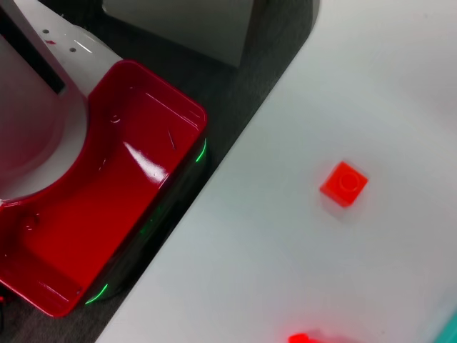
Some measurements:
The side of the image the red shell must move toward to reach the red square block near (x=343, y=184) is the right.
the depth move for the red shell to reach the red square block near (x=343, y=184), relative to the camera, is closer
